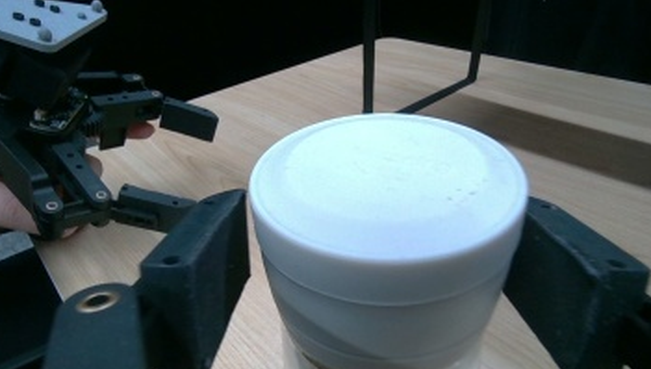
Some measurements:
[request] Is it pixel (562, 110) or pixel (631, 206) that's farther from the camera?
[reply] The more distant is pixel (562, 110).
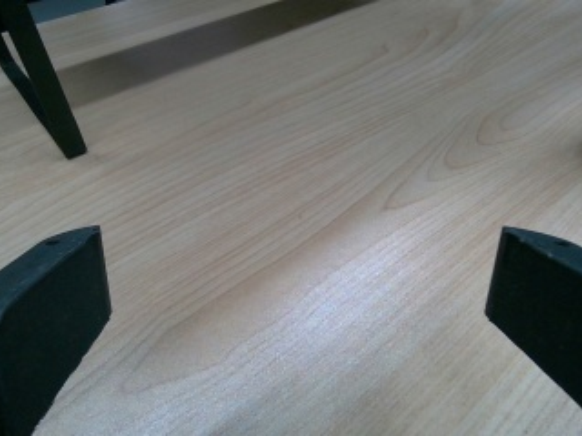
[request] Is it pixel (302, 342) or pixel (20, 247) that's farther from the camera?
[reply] The more distant is pixel (20, 247).
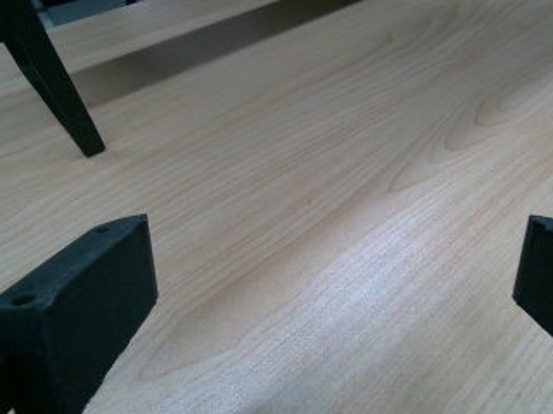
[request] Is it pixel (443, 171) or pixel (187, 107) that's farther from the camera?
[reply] The more distant is pixel (187, 107).
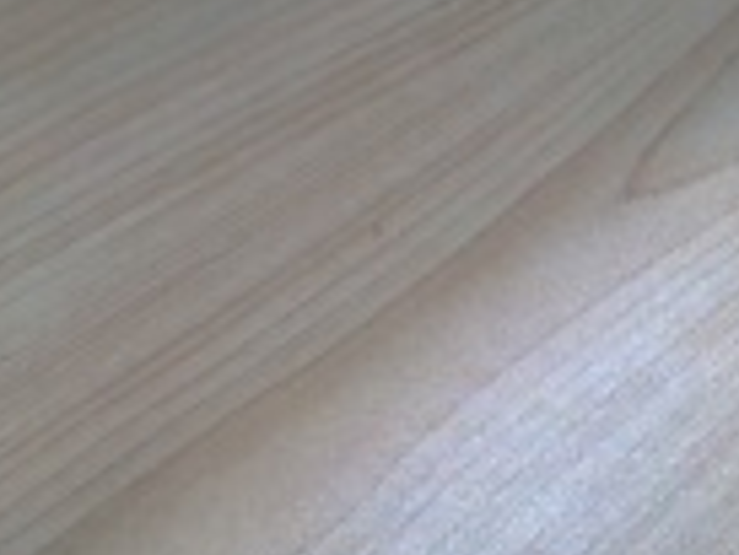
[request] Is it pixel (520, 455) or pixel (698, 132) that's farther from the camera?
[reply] The more distant is pixel (698, 132).
